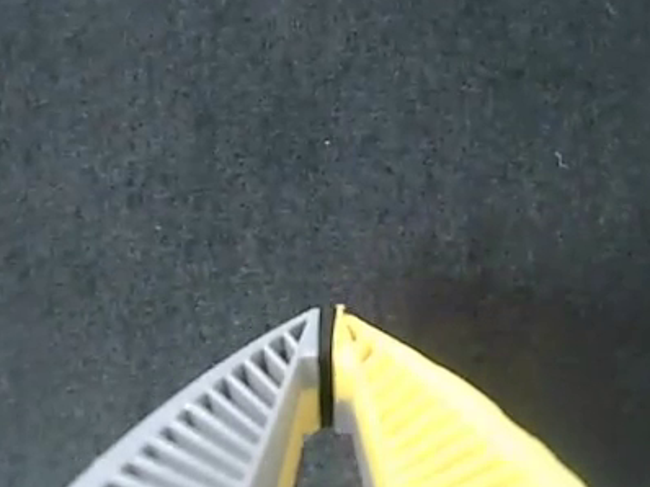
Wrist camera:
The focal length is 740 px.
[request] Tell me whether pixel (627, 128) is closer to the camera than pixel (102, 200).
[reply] Yes.
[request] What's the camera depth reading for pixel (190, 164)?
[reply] 0.155 metres.
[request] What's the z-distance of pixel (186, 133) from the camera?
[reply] 0.157 metres.
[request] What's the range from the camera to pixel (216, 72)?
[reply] 0.157 metres.
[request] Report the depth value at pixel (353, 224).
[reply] 0.146 metres.
